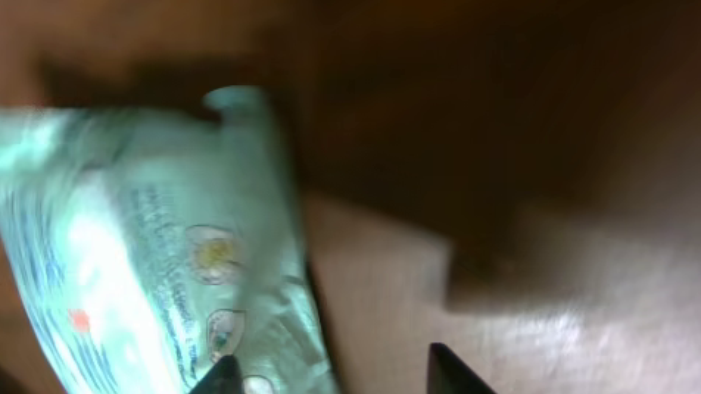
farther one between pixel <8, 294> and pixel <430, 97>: pixel <8, 294>
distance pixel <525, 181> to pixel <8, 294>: 18 centimeters
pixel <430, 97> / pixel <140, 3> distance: 7 centimeters
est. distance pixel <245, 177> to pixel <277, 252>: 2 centimeters
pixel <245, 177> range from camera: 10 centimeters
